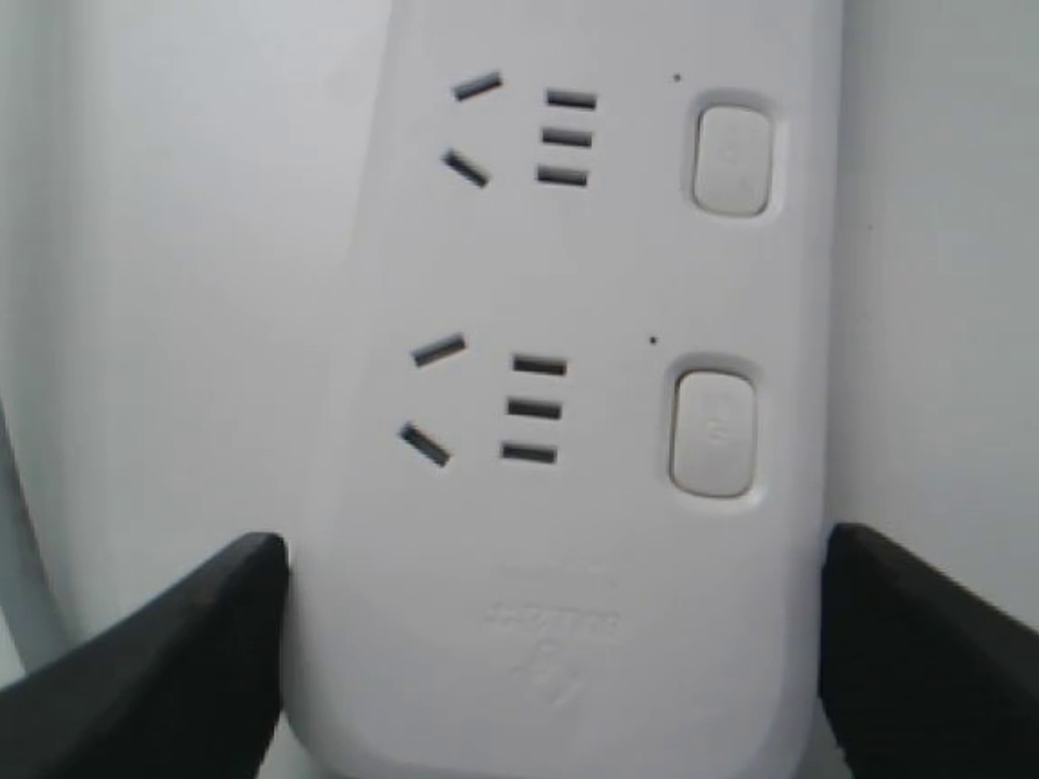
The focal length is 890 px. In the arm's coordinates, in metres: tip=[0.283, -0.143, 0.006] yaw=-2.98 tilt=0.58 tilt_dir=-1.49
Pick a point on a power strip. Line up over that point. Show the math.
Power strip: pixel (585, 561)
Going straight down, the gripper lands at: (557, 629)
Gap right in the image ~ 0.002 m
Gap up in the image ~ 0.009 m
Image right, in the arm's axes = (cos(yaw), sin(yaw)) = (cos(-2.98), sin(-2.98)) = (-0.987, -0.161)
Image up, in the arm's axes = (-sin(yaw), cos(yaw)) = (0.161, -0.987)
Move = gap right * image right + gap up * image up = 0.002 * (-0.987, -0.161) + 0.009 * (0.161, -0.987) = (-0.001, -0.009) m
New position = tip + move = (0.283, -0.143) + (-0.001, -0.009) = (0.282, -0.152) m
Length of the move = sqrt((-0.001)**2 + (-0.009)**2) = 0.009 m
Already lined up (within 0.02 m)? 0.009 < 0.02, so yes
